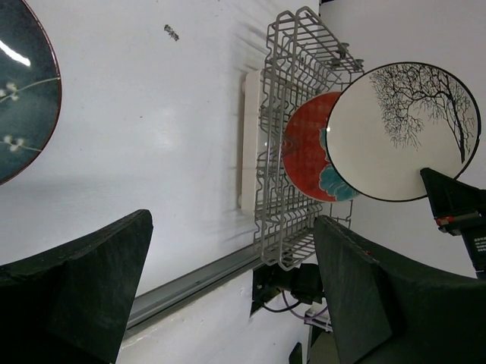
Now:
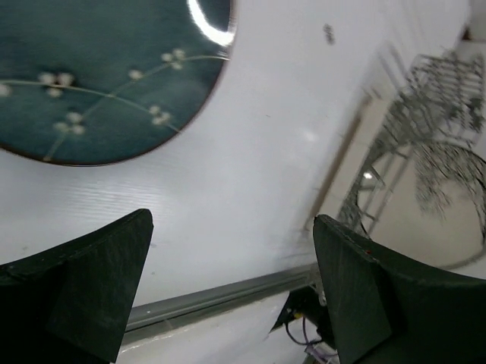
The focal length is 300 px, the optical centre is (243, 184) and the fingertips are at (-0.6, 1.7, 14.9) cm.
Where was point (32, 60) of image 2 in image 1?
out of view
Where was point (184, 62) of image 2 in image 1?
[19, 93]
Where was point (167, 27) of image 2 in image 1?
out of view
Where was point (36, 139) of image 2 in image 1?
out of view
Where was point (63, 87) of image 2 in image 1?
out of view
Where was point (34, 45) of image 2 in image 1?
out of view
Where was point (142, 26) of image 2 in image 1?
out of view
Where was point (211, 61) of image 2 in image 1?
[46, 84]
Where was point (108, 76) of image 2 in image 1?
out of view
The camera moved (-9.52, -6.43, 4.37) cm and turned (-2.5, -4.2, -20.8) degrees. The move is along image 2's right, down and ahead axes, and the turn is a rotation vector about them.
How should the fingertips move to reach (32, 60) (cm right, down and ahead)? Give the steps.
In image 1: out of view, so can't triangulate
Depth ~ 17.8 cm
Right of the camera ~ -12.7 cm
Down from the camera ~ -7.5 cm
Offset = (right, down, depth) - fingertips = (-12.7, -7.5, 17.8) - (-0.6, 1.7, 14.9) = (-12.1, -9.2, 2.9) cm
Between the fingers? no
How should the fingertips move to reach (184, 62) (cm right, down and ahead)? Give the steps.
In image 1: (19, 93)
Lens distortion: small
With the camera's turn undone = (19, 93) rotated by (2.5, 4.2, 20.8) degrees = (94, 15)
Disparity in x = 94 - 184 = -90 px
Pixels from centre = 94 - 243 = -149 px
Depth = (focal length * move right - pixels from centre * move ahead) / disparity = (300 * (-9.52) - (-149) * 4.37) / (-90) = (-2856 - (-651.13)) / (-90) = -2204.87 / (-90) = 24.5 cm
Right of the camera = (x - centre x) * depth / focal length = (184 - 243) * 24.5 / 300 = -4.8 cm
Down from the camera = (y - centre y) * depth / focal length = (62 - 184) * 24.5 / 300 = -10.0 cm
Offset = (right, down, depth) - fingertips = (-4.8, -10.0, 24.5) - (-0.6, 1.7, 14.9) = (-4.2, -11.7, 9.6) cm
Between the fingers? no
